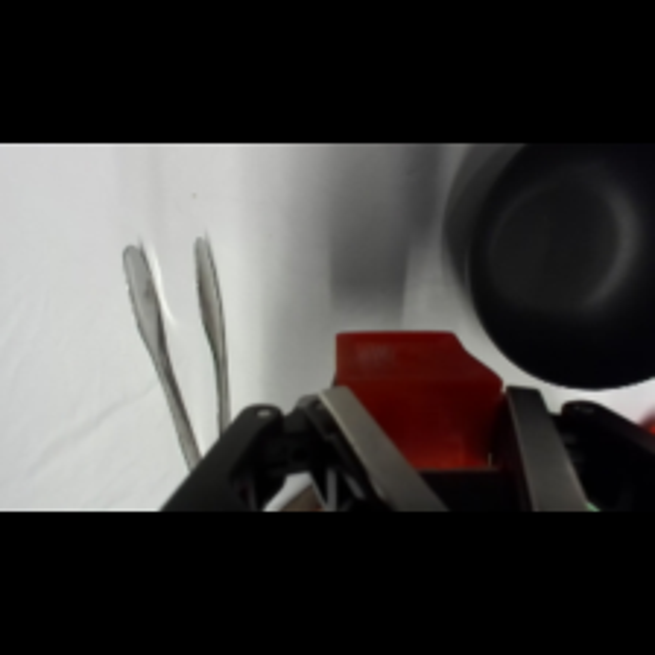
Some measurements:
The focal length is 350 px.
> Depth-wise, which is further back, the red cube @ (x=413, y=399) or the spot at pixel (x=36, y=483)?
spot at pixel (x=36, y=483)
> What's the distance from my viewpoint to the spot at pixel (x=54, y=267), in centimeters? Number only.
28
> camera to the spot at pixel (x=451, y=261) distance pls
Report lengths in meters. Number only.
0.27
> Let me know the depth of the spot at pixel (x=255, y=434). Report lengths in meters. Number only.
0.10
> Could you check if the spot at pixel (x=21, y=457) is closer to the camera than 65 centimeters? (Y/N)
Y.
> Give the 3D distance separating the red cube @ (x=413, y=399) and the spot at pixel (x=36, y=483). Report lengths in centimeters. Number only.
38
